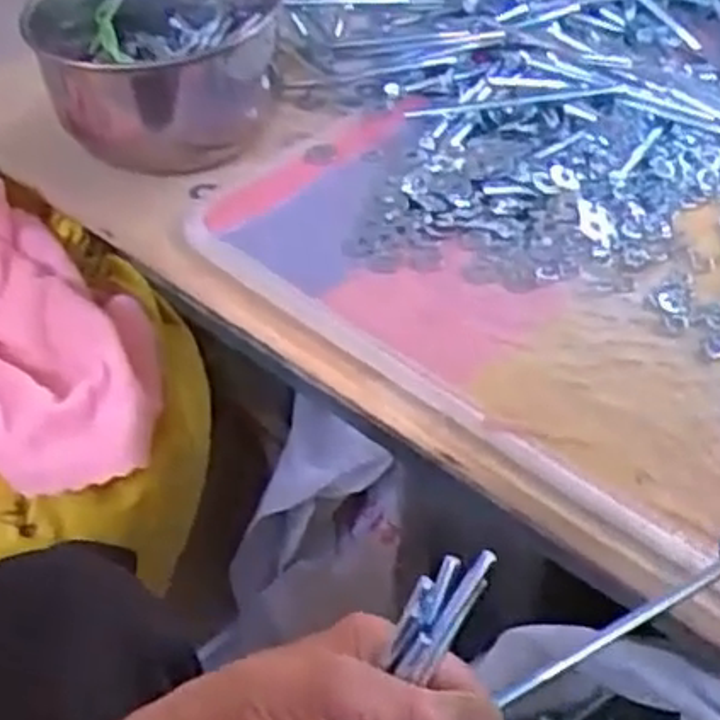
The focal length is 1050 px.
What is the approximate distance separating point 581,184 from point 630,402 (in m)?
0.17

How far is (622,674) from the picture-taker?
1.825ft

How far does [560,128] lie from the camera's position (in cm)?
66.4

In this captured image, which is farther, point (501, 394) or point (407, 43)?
point (407, 43)

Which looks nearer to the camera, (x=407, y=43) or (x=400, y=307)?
(x=400, y=307)

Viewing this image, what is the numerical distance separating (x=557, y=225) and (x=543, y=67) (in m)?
0.13

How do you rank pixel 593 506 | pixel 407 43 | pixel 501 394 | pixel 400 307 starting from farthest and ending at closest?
pixel 407 43, pixel 400 307, pixel 501 394, pixel 593 506

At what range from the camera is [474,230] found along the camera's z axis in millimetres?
617

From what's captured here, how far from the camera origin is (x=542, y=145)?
0.66m

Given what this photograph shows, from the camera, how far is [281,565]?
757 millimetres

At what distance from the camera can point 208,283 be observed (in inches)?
23.91

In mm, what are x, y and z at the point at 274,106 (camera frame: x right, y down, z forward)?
(-59, -175, 723)

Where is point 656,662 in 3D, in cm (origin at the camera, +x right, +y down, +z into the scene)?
(15.6, 16.0, 54.7)

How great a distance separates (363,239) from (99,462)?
0.648 ft

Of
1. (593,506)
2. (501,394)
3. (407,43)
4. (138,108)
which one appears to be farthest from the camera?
(407,43)

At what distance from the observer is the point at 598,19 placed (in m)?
0.74

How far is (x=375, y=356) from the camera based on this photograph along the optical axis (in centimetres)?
54.7

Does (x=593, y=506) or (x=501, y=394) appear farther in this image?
(x=501, y=394)

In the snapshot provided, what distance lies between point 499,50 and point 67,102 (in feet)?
0.94

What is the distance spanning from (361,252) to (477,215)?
0.241ft

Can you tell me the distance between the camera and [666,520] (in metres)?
0.46

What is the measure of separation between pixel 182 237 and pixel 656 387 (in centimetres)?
28.6

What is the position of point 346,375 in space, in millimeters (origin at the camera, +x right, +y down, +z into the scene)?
(-7, 8, 551)
